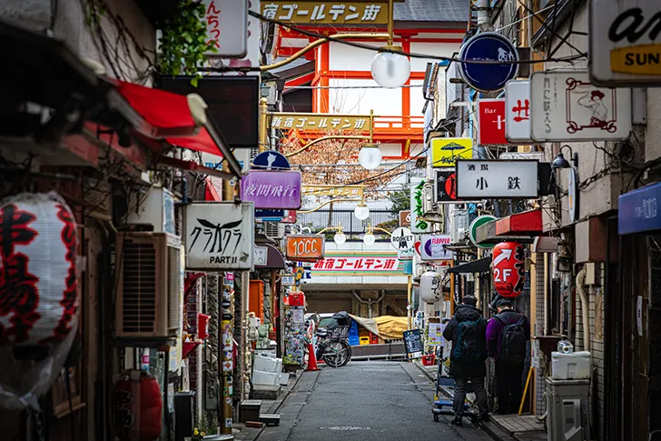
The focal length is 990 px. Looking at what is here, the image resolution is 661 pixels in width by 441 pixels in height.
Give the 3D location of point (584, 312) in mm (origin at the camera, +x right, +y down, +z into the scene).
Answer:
(4027, 1455, 15633)

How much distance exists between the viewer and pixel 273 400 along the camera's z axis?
990 inches

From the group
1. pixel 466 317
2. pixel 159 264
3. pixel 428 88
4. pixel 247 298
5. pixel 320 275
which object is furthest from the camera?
pixel 320 275

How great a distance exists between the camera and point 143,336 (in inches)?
366

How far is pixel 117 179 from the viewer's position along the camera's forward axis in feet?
31.5

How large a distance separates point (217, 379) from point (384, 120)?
120ft

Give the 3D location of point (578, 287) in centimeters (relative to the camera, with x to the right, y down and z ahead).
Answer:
(397, 107, 1576)

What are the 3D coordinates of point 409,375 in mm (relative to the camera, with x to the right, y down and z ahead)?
(2861, 5558, 35469)

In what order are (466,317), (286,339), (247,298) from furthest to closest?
1. (286,339)
2. (247,298)
3. (466,317)

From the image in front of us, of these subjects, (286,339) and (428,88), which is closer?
(286,339)

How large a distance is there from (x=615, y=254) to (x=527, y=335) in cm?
632

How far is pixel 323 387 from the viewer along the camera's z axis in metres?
29.8

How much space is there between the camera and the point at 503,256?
19375mm

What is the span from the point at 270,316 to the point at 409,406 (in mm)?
10339

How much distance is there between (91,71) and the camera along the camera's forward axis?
520 centimetres

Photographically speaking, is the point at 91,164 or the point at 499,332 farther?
the point at 499,332

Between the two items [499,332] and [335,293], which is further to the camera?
[335,293]

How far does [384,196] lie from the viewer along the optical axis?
58.7m

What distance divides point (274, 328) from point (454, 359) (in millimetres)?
18179

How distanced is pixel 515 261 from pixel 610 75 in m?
11.2

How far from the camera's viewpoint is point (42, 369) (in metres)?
6.43

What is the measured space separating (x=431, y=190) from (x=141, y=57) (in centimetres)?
2610

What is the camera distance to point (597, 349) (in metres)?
14.8
